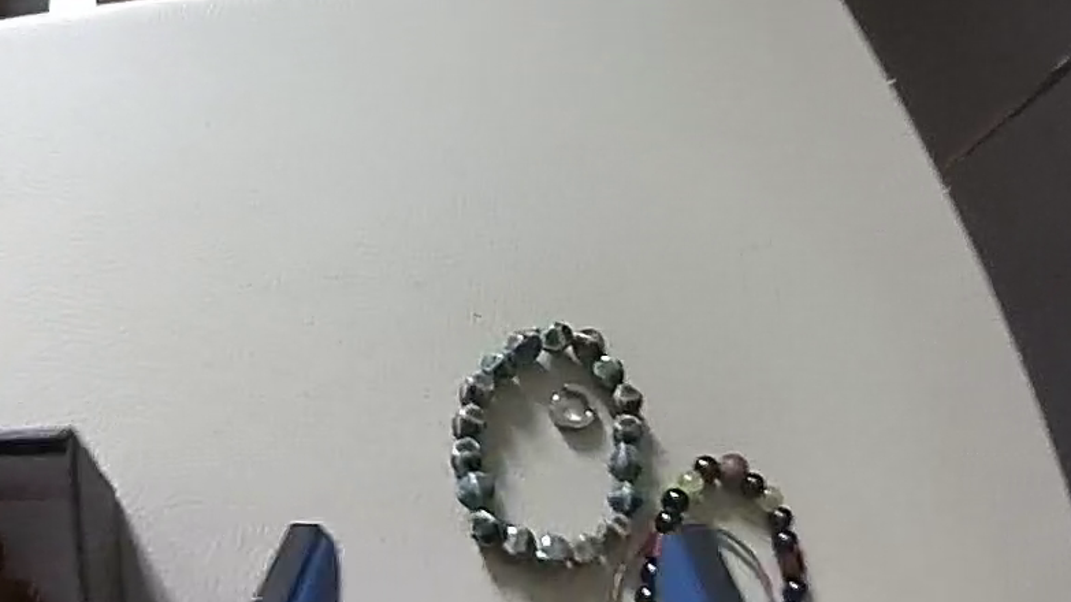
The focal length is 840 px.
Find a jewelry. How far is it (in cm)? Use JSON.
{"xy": [528, 346], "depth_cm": 23.5}
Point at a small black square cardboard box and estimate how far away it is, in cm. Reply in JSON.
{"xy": [43, 520], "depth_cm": 16.7}
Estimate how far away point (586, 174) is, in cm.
27.0
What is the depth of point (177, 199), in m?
0.229
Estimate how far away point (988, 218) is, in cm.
64.5
